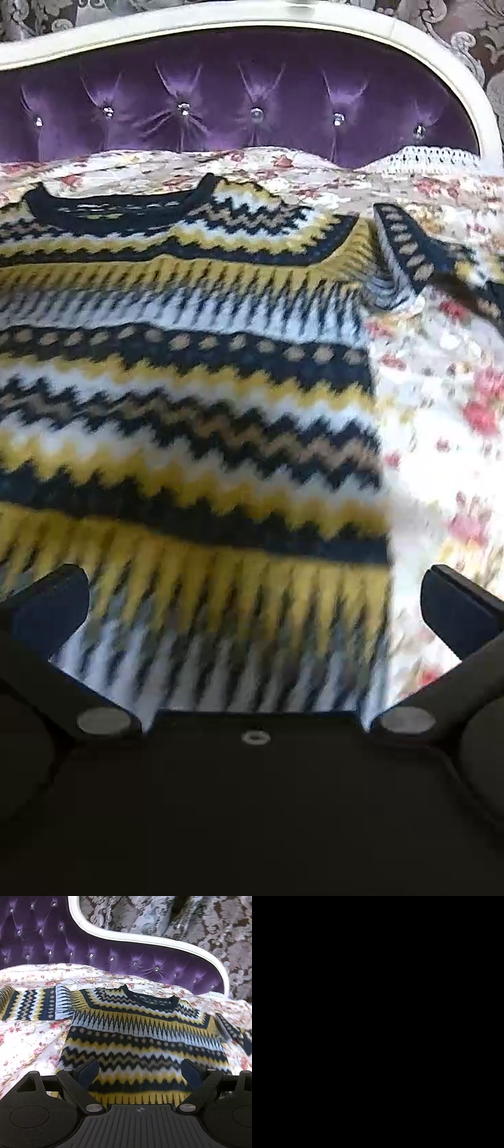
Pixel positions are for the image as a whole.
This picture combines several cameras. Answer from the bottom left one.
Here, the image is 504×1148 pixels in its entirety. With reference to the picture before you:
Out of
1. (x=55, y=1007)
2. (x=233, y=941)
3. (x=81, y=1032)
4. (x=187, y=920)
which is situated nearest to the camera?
(x=81, y=1032)

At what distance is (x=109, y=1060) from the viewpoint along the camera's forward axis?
27.1 cm

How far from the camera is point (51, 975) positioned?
483mm

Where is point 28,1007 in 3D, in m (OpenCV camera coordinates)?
(-0.245, -0.037, 0.341)

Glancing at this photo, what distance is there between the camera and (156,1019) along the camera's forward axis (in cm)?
40.8

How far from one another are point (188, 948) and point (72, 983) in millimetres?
492

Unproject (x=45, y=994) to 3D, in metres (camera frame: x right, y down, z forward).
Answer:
(-0.224, -0.077, 0.391)

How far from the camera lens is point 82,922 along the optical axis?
22.45 inches

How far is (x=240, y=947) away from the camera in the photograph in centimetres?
52.9

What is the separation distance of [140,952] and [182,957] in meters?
0.18

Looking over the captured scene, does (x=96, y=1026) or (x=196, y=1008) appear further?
(x=196, y=1008)

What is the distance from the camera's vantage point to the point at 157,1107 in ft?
0.20

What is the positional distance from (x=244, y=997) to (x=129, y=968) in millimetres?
651

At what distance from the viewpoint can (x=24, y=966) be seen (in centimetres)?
49.4

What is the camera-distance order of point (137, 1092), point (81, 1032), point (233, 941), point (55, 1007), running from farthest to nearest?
point (233, 941) → point (55, 1007) → point (81, 1032) → point (137, 1092)

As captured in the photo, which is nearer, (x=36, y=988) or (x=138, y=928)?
(x=36, y=988)

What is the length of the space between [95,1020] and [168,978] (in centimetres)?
42.5

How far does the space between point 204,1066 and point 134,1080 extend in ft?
0.54

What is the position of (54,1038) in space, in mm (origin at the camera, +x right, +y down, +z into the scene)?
(-146, 31, 298)

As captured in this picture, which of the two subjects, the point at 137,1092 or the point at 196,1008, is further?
the point at 196,1008

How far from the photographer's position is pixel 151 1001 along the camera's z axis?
48.3cm

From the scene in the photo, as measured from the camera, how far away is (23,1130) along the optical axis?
40 millimetres

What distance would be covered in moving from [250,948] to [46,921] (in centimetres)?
90.8
